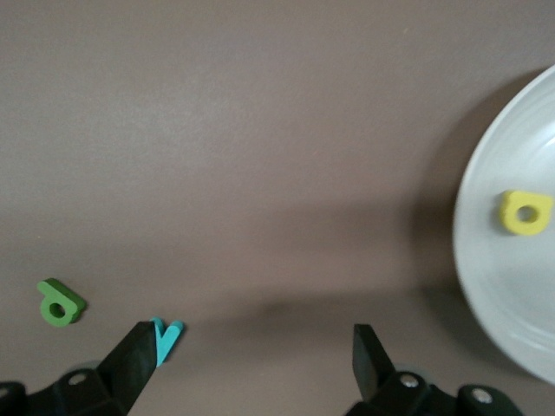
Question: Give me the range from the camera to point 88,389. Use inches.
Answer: 4.0 inches

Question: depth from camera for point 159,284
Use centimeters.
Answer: 22.9 centimeters

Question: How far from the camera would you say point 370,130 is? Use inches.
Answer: 8.1 inches

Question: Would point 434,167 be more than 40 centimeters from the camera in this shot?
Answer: Nope

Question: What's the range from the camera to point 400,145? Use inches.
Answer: 8.1 inches

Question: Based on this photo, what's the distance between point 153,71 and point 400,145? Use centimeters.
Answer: 16.1 centimeters

